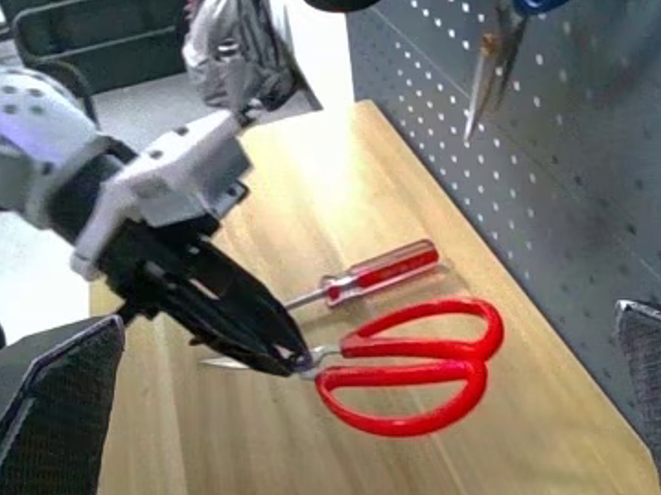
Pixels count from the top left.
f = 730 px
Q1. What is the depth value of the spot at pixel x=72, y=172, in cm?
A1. 33.1

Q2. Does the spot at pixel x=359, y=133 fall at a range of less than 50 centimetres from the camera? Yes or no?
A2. no

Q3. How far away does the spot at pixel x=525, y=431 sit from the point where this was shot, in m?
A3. 0.390

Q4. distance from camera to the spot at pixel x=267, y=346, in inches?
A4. 14.1

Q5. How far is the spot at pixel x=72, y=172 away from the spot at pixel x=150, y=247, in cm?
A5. 5.2

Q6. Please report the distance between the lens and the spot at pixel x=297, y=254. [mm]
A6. 549

